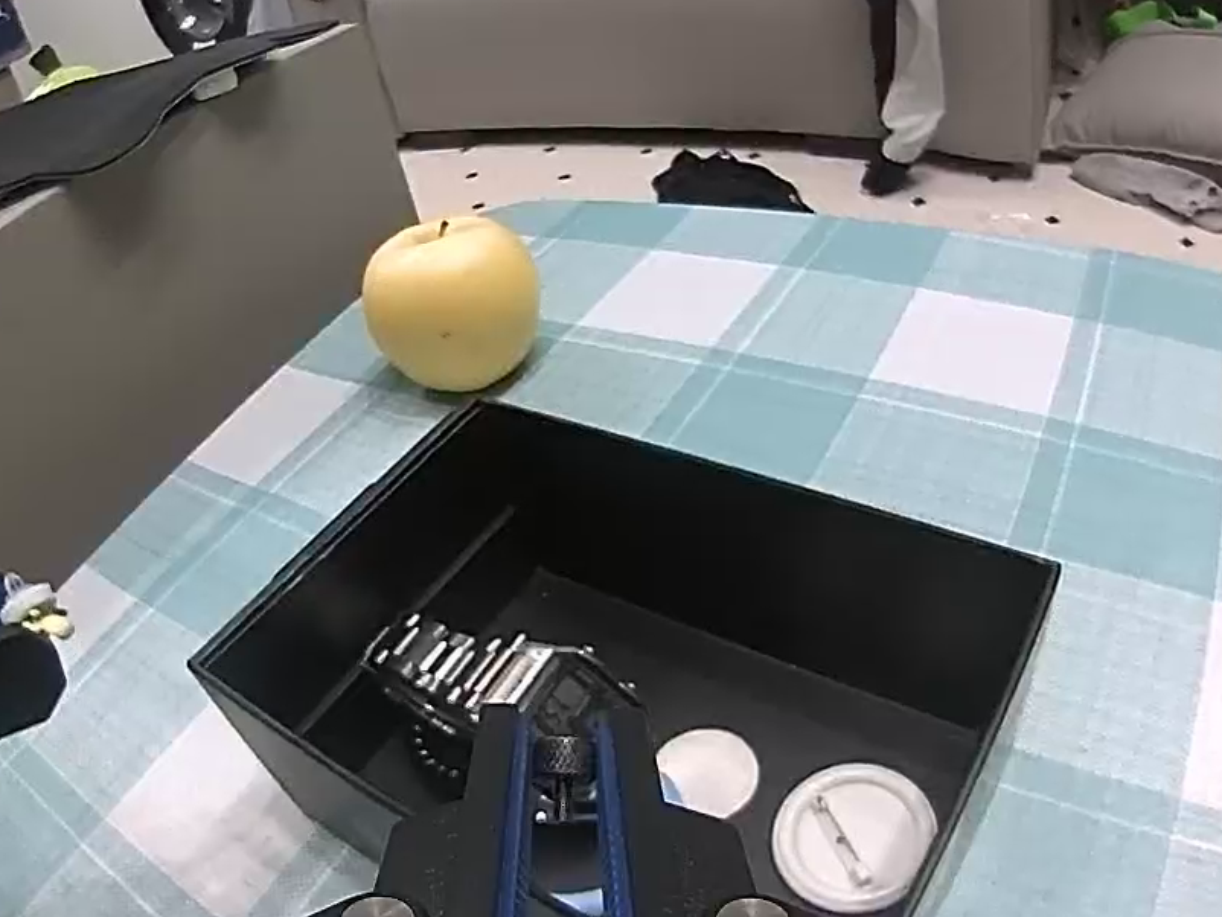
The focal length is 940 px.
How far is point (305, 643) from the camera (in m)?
0.244
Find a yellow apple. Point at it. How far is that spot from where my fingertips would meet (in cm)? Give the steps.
Where the fingertips would meet: pixel (573, 751), depth ≈ 12.9 cm
Yellow apple: pixel (448, 291), depth ≈ 36.7 cm
Forward = object depth − fingertip depth = 36.7 − 12.9 = 23.8 cm
Right of the fingertips ≈ -4.8 cm
Down from the fingertips ≈ -11.6 cm
Straight-line distance = √(forward² + right² + down²) = √(23.8² + (-4.8)² + (-11.6)²) = 26.9 cm
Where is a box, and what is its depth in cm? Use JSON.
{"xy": [805, 622], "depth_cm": 25.1}
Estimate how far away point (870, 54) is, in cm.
114.9
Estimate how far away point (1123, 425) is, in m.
0.313
